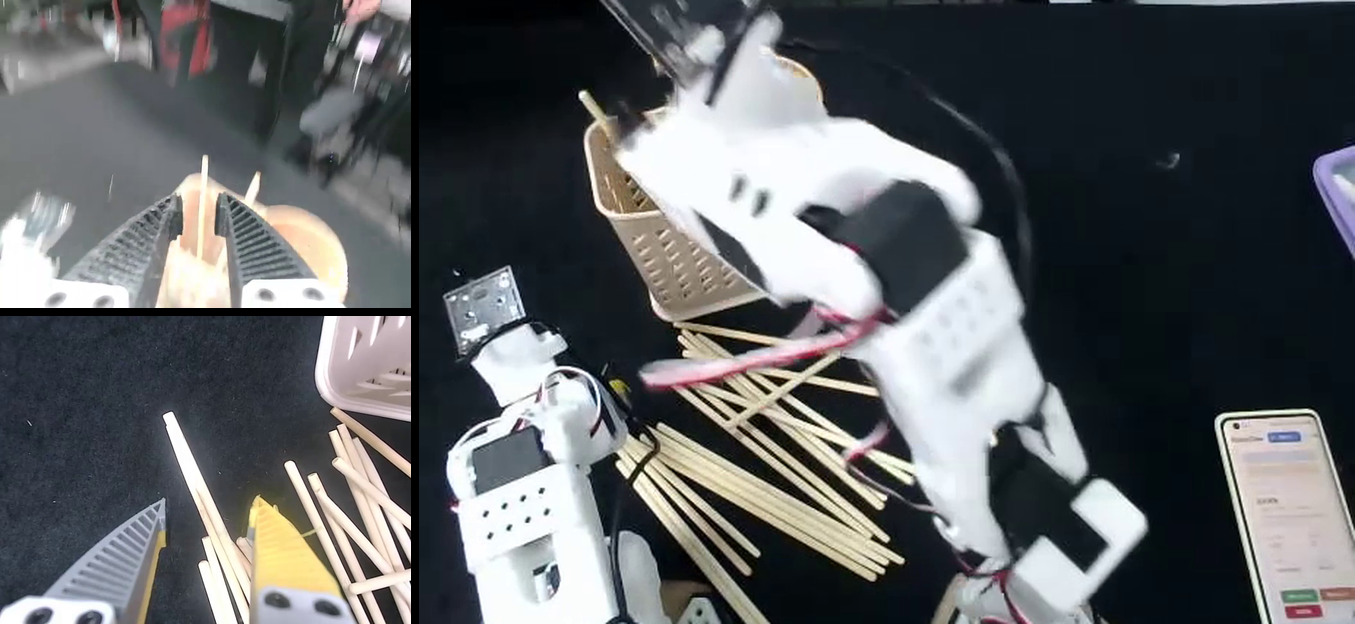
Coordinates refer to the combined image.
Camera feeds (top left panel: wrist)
**Question:** Is distance camera to the spot at (130, 166) smaller than 20 cm? (Y/N)
**Answer:** N

**Question:** How far does the camera sit from the spot at (41, 71)? Give it in cm.
**Answer:** Approx. 163 cm

**Question:** For this image, is the basket located at (302, 238) less than 30 cm away from the camera? (Y/N)
**Answer:** Y

**Question:** Kindly provide the distance between the spot at (128, 116) and the spot at (41, 292). Give it in cm.
**Answer:** Approx. 47 cm

